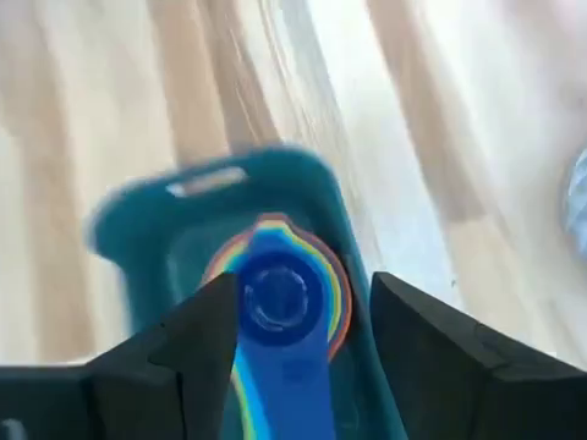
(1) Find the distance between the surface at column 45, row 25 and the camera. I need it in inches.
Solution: 13.2 inches
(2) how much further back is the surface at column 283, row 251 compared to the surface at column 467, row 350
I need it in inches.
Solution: 5.3 inches
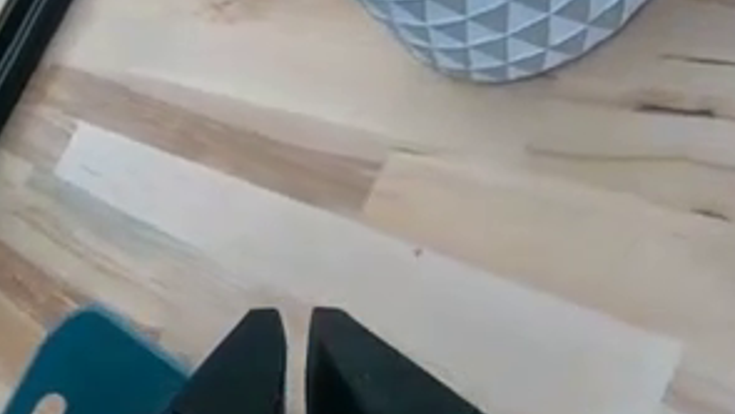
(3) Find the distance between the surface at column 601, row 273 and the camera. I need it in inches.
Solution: 12.3 inches
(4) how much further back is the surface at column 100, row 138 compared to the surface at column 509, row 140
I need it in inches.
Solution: 6.9 inches
